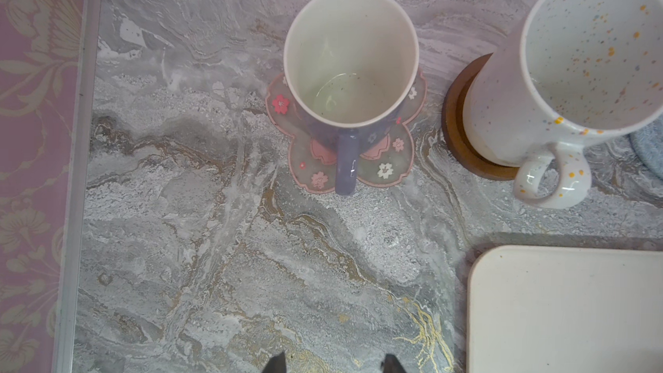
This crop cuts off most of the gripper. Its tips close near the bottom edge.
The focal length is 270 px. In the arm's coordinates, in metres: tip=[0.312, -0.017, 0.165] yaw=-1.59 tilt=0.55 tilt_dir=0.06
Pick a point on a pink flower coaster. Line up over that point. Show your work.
Pink flower coaster: at (385, 164)
Going straight down, the gripper lands at: (339, 289)
Offset right in the picture ~ 0.044 m
Offset up in the picture ~ 0.110 m
Picture right, in the arm's axes = (cos(yaw), sin(yaw)) = (cos(-1.59), sin(-1.59)) = (-0.019, -1.000)
Picture up, in the arm's axes = (-sin(yaw), cos(yaw)) = (1.000, -0.019)
Move = offset right * picture right + offset up * picture up = 0.044 * (-0.019, -1.000) + 0.110 * (1.000, -0.019) = (0.109, -0.046) m
Target = tip + move = (0.312, -0.017) + (0.109, -0.046) = (0.421, -0.063) m
Distance to move = sqrt(0.109**2 + (-0.046)**2) = 0.118 m
Lined up already (within 0.02 m)? 0.118 >= 0.02, so no
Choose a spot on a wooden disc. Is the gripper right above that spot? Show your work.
Wooden disc: at (472, 161)
Going straight down, the gripper lands at: (339, 289)
Offset right in the picture ~ 0.120 m
Offset up in the picture ~ 0.109 m
Picture right, in the arm's axes = (cos(yaw), sin(yaw)) = (cos(-1.59), sin(-1.59)) = (-0.019, -1.000)
Picture up, in the arm's axes = (-sin(yaw), cos(yaw)) = (1.000, -0.019)
Move = offset right * picture right + offset up * picture up = 0.120 * (-0.019, -1.000) + 0.109 * (1.000, -0.019) = (0.107, -0.122) m
Target = tip + move = (0.312, -0.017) + (0.107, -0.122) = (0.419, -0.139) m
Distance to move = sqrt(0.107**2 + (-0.122)**2) = 0.162 m
Lined up (within 0.02 m)? 0.162 >= 0.02, so no
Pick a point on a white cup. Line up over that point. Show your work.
White cup: at (583, 75)
Going straight down, the gripper lands at: (339, 289)
Offset right in the picture ~ 0.185 m
Offset up in the picture ~ 0.159 m
Picture right, in the arm's axes = (cos(yaw), sin(yaw)) = (cos(-1.59), sin(-1.59)) = (-0.019, -1.000)
Picture up, in the arm's axes = (-sin(yaw), cos(yaw)) = (1.000, -0.019)
Move = offset right * picture right + offset up * picture up = 0.185 * (-0.019, -1.000) + 0.159 * (1.000, -0.019) = (0.155, -0.188) m
Target = tip + move = (0.312, -0.017) + (0.155, -0.188) = (0.467, -0.205) m
Distance to move = sqrt(0.155**2 + (-0.188)**2) = 0.244 m
Lined up already (within 0.02 m)? 0.244 >= 0.02, so no
